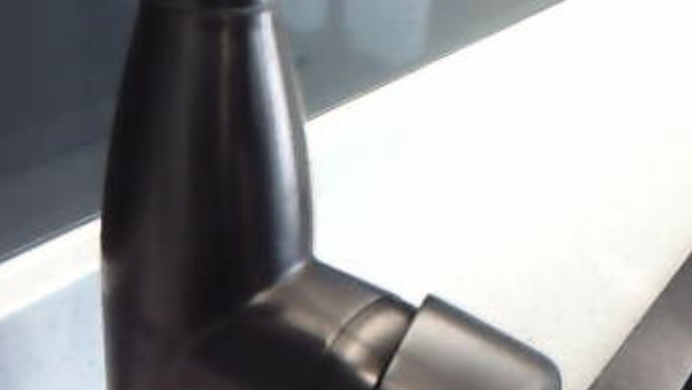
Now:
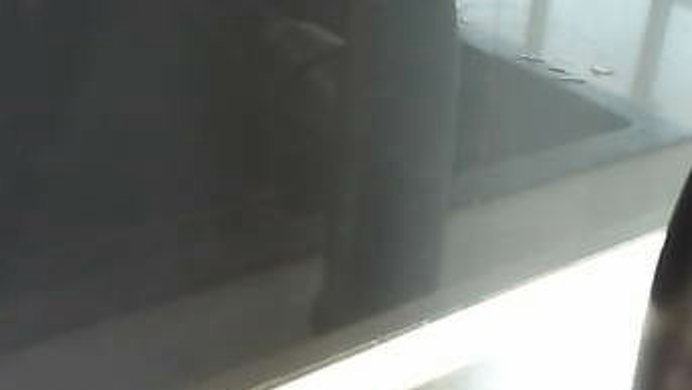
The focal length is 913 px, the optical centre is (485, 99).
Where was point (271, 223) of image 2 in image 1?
out of view
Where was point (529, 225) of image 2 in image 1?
[20, 179]
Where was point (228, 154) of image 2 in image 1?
out of view
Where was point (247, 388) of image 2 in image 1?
out of view
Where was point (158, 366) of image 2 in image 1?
out of view
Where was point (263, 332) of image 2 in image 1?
out of view
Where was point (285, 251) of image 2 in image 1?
out of view
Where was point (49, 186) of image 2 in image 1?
out of view
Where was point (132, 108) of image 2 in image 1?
out of view
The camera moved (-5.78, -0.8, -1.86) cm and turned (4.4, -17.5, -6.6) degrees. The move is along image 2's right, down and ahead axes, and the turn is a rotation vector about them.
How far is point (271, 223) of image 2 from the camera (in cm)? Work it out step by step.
Same point in image 1: out of view, so can't triangulate
Depth by eye ≈ 20.8 cm
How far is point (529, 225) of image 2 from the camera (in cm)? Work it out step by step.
Same point in image 1: (20, 179)
Lens distortion: small
With the camera's turn undone = (20, 179) rotated by (-4.4, 17.5, 6.6) degrees = (321, 205)
Disparity in x = 321 − 529 = -208 px
Pixels from centre = 321 − 485 = -164 px
Depth = (focal length × move right − pixels from centre × move ahead) / disparity = (913 × (-5.78) − (-164) × (-1.86)) / (-208) = (-5277.14 − 305.04) / (-208) = -5582.18 / (-208) = 26.8 cm
